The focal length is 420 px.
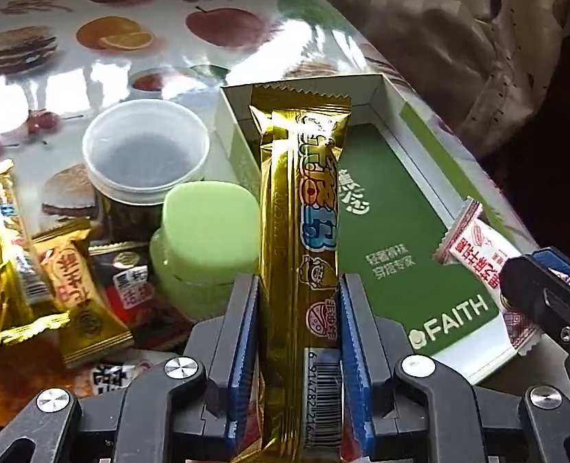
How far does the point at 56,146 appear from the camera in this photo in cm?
26.8

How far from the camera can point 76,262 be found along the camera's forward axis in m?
0.206

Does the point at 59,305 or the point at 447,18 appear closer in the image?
the point at 59,305

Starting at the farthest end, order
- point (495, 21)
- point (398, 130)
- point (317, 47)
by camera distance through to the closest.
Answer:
point (495, 21)
point (317, 47)
point (398, 130)

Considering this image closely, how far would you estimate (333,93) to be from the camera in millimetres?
330

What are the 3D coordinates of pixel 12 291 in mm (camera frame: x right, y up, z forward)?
(-136, -34, 180)

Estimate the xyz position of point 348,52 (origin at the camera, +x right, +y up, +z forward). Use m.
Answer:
(0.066, 0.184, 0.408)

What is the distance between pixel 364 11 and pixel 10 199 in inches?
24.53

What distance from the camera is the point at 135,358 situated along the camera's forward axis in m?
0.204

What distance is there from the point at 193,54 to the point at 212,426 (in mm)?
353

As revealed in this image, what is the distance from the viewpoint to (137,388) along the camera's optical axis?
3.00 inches

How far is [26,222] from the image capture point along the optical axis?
23.1 cm

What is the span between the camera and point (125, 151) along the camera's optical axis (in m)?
0.205

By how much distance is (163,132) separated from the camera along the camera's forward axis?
8.56 inches

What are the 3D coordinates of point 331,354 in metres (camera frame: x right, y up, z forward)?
(0.012, -0.032, 0.107)

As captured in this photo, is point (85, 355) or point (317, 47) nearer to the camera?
point (85, 355)

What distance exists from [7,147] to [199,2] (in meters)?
0.276

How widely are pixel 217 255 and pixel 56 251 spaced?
0.102m

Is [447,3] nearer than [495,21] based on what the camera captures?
No

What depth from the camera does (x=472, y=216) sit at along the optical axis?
174mm

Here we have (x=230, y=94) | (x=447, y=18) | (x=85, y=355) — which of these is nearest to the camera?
(x=85, y=355)

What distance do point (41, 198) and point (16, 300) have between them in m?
0.088

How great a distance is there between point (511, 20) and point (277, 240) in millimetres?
636
